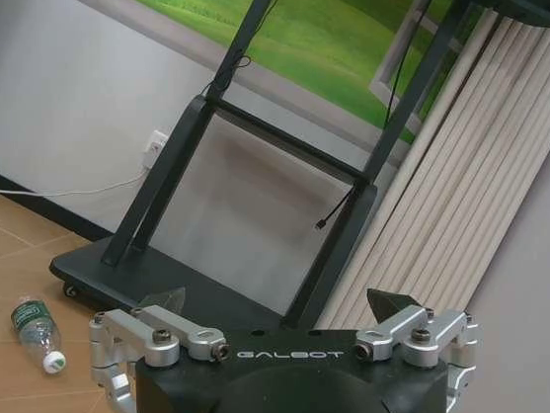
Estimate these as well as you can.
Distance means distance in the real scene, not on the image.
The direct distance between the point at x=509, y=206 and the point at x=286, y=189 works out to 66.7 cm.
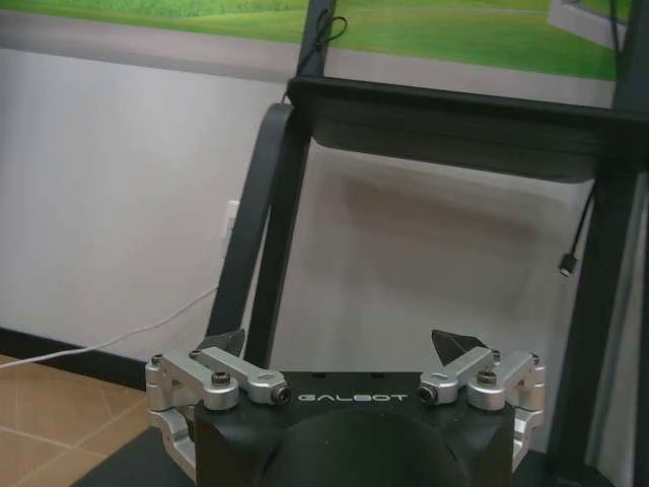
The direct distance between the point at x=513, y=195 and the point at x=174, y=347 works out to 75.4 cm.
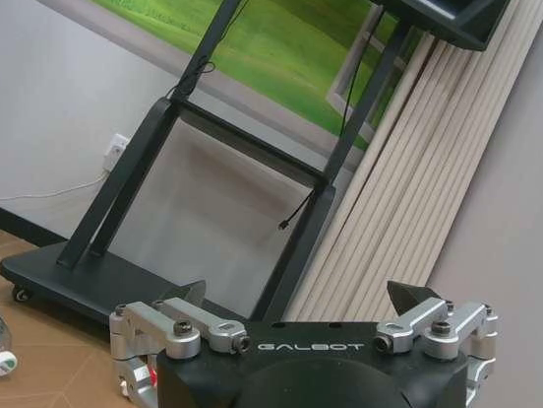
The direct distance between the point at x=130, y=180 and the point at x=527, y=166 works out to 117.2 cm.
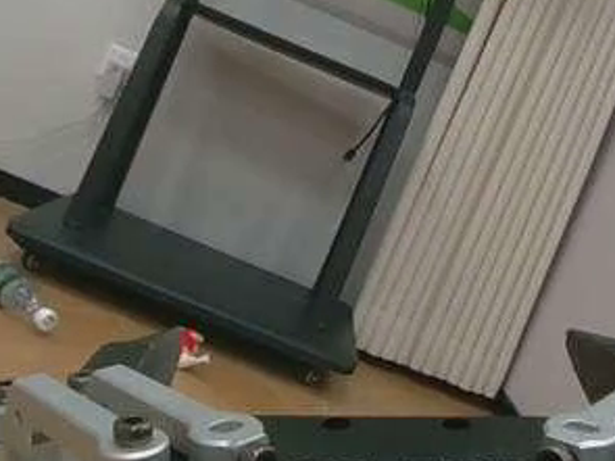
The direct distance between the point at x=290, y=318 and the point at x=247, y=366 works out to 14.8 cm.
